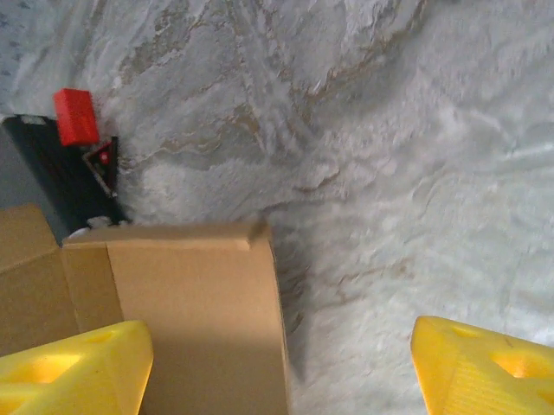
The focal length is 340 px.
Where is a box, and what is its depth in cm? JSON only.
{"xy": [201, 281], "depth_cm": 25.0}
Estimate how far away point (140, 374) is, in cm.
8.9
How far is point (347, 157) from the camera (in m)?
0.24
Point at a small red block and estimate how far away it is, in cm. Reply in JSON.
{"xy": [78, 127], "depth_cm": 38.1}
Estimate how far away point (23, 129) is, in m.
0.39
